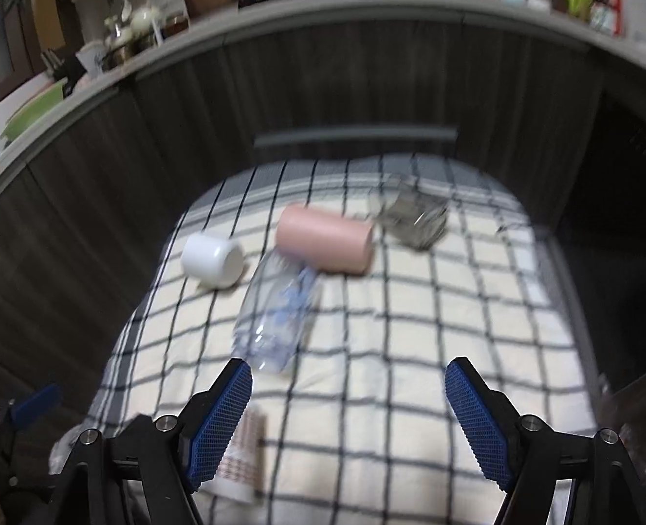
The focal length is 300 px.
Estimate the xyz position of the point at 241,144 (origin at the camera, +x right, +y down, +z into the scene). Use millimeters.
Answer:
(-258, -369, 868)

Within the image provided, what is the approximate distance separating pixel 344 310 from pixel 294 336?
7.6cm

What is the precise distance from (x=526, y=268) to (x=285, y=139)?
72.5 cm

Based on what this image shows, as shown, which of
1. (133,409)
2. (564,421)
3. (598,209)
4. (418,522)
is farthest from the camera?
(598,209)

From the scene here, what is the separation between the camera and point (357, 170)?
1.716 ft

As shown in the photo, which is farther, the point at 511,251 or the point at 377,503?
the point at 511,251

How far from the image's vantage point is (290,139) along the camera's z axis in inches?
32.48

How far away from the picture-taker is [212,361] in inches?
12.50

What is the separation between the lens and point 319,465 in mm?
226

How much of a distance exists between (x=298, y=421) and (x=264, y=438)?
0.125 ft

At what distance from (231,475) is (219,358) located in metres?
0.150

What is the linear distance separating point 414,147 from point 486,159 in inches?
8.59

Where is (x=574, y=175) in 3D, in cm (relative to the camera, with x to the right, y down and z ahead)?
(75.5, -28.7, 64.6)

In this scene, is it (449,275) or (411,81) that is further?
(411,81)

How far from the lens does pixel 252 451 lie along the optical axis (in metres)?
0.213

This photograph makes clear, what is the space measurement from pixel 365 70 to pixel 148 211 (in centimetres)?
81.3

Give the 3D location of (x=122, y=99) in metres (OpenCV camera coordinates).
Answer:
(-0.653, -0.530, 0.697)

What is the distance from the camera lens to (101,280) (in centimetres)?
71.4

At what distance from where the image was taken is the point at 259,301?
28.8cm

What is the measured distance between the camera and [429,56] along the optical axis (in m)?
0.568

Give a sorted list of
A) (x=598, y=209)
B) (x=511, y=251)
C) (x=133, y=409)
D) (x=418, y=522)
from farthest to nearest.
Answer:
1. (x=598, y=209)
2. (x=511, y=251)
3. (x=133, y=409)
4. (x=418, y=522)

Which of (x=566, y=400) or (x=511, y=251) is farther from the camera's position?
(x=511, y=251)

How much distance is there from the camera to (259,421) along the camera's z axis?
263 millimetres
